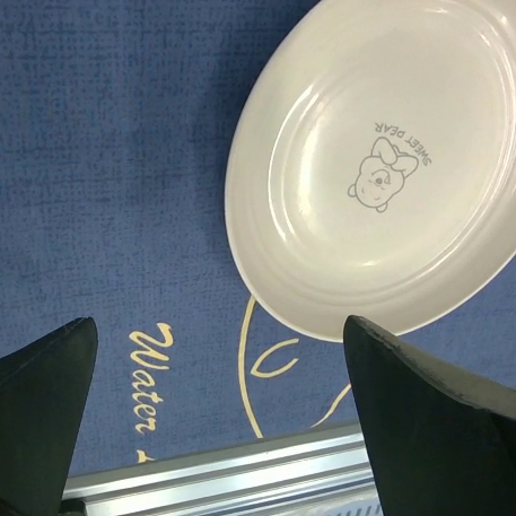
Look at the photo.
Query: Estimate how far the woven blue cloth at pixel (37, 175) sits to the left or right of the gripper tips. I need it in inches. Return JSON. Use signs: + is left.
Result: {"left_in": 3.3}
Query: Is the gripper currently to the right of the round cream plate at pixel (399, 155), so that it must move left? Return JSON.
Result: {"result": false}
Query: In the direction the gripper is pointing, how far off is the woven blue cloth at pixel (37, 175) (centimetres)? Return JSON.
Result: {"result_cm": 8.1}
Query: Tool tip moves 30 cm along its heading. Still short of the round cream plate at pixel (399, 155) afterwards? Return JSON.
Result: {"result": false}
